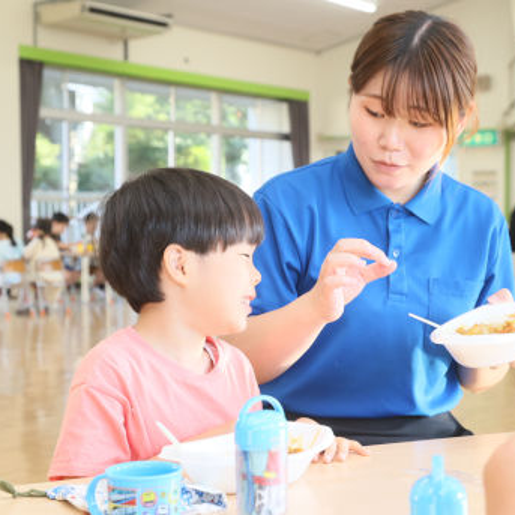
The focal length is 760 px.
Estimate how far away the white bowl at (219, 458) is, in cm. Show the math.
Edge pixels: (164, 459), (328, 427)
Physical size ~ 20.7 cm
Size in pixels = sqrt((328 - 164)**2 + (459 - 427)**2) = 167 px
Distance = focal length * physical size / size in pixels = 760 * 20.7 / 167 = 94.2 cm
